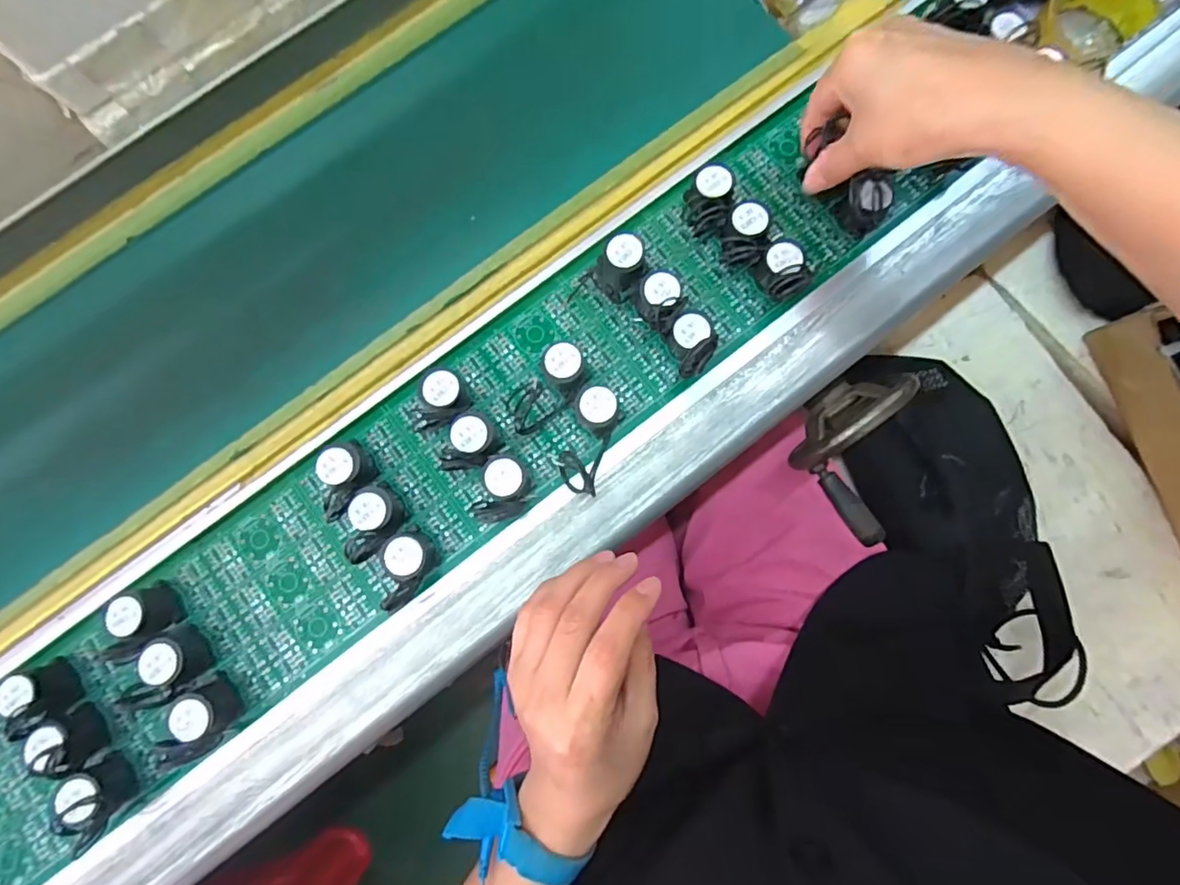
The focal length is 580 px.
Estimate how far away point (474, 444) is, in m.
0.320
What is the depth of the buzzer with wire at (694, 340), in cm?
33.6
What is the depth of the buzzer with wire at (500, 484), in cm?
32.8
